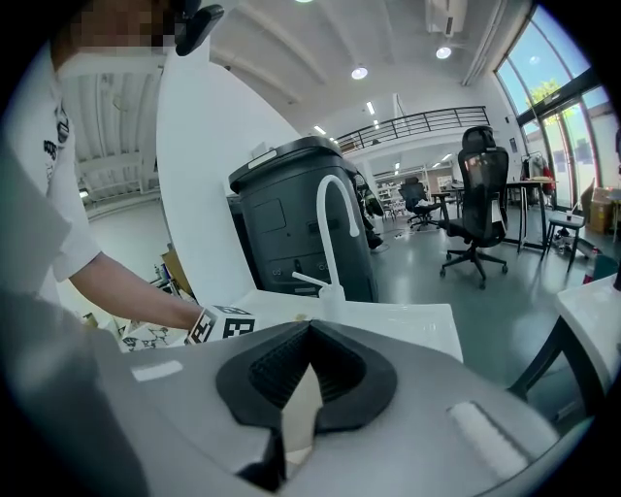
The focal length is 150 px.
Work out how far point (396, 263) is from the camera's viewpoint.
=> roughly 1.620 m
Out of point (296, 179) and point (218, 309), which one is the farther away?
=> point (296, 179)
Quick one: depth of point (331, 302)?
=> roughly 0.295 m
